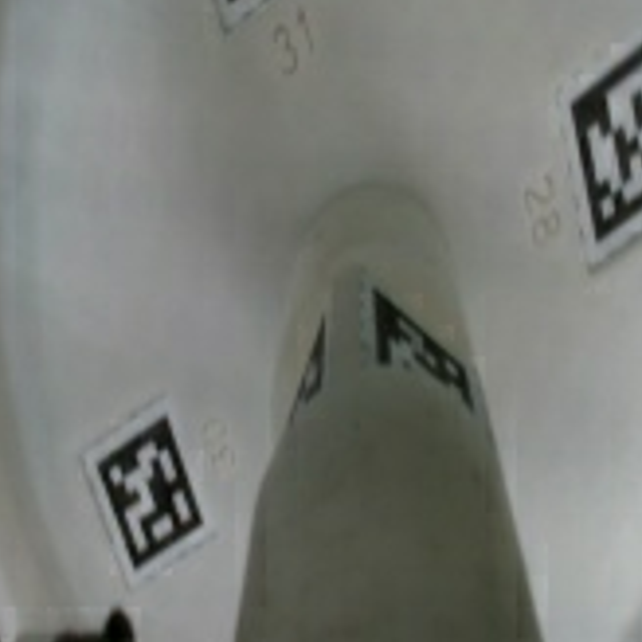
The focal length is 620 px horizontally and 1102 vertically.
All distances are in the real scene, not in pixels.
The spot at pixel (x=569, y=48) lies at a distance from the spot at pixel (x=52, y=522) of about 13.5 centimeters.
As far as I can tell, the spot at pixel (x=52, y=522) is 15.6 centimeters from the camera.
Seen from the camera, the spot at pixel (x=45, y=479) lies at a depth of 15.4 centimeters.
Along the camera's viewing axis, the spot at pixel (x=99, y=405) is 15.0 centimeters out.
When the spot at pixel (x=127, y=150) and the spot at pixel (x=420, y=538) are compared by camera distance, the farther is the spot at pixel (x=127, y=150).
The depth of the spot at pixel (x=569, y=48) is 12.7 centimeters.
